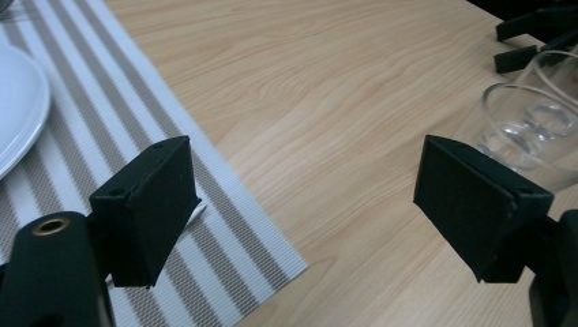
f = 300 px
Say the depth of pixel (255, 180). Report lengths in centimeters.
Its depth is about 22.1 centimeters.
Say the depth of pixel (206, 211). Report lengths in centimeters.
Its depth is about 20.0 centimeters.
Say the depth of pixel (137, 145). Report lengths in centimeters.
Its depth is about 22.4 centimeters.
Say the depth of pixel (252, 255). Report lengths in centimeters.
Its depth is about 18.8 centimeters.
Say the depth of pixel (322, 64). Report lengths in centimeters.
Its depth is about 31.9 centimeters.
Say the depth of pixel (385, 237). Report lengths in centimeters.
Its depth is about 20.9 centimeters.
